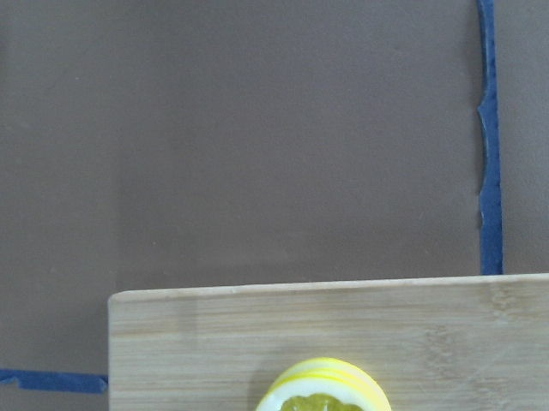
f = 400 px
distance from camera to the spot at x=33, y=144 = 229 millimetres
straight-line distance the spot at x=407, y=292 to the spot at x=114, y=109 = 183 millimetres
the spot at x=43, y=36 / the spot at x=96, y=303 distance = 160 millimetres
the spot at x=501, y=183 / the spot at x=502, y=132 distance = 26 millimetres
distance camera to the spot at x=501, y=183 = 193 millimetres
